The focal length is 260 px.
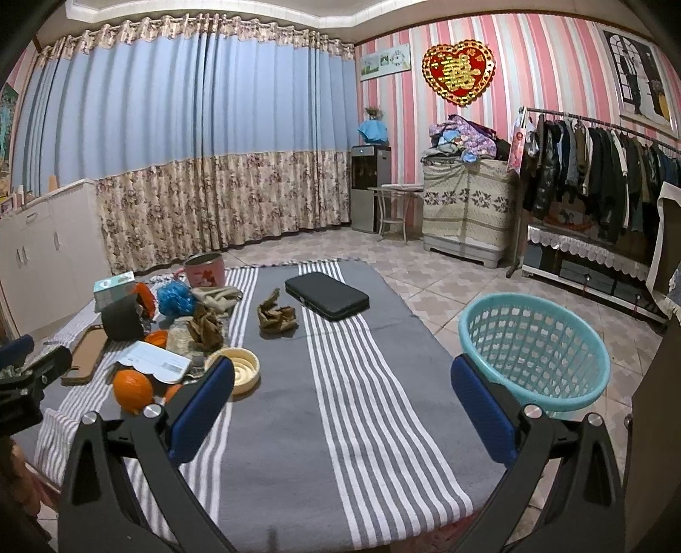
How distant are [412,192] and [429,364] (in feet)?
8.190

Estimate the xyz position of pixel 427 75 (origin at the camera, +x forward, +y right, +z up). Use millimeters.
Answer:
(2065, 925, 2189)

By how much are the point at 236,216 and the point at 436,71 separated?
102.90 inches

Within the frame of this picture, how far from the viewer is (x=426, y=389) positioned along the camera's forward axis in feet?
0.803

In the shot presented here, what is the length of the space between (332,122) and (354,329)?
3.046 m

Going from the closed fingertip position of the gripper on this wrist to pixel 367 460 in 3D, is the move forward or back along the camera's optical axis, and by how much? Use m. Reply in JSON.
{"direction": "forward", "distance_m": 0.041}

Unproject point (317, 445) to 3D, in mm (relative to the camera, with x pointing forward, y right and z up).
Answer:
(187, -20, -139)

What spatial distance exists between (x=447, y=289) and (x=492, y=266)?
26.07 inches

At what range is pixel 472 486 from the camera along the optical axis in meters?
0.131

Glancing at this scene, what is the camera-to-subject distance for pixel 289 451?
17.9cm

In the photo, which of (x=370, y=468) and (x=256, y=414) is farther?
(x=256, y=414)

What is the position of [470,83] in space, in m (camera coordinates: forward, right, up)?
(1.795, 1.255, 1.912)

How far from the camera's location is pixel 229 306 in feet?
1.298

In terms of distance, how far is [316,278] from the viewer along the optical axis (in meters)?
0.484

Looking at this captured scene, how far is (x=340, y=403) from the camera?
23.4 cm

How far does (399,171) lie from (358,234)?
2.906 feet

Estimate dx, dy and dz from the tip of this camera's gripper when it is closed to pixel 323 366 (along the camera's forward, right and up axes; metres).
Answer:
(0.159, -0.022, -0.063)

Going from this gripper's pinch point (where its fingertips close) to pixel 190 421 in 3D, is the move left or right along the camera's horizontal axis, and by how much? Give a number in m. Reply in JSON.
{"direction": "left", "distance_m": 0.049}

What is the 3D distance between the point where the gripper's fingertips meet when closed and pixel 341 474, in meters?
0.116

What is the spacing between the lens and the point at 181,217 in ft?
6.611

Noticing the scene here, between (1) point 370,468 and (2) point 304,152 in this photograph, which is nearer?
(1) point 370,468

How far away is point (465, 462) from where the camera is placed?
154mm

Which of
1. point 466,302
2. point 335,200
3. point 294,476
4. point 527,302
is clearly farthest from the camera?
point 335,200

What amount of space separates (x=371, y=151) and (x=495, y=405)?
2982 millimetres

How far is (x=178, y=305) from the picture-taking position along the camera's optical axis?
13.93 inches

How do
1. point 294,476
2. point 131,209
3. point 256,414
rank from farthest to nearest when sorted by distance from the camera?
point 131,209, point 256,414, point 294,476
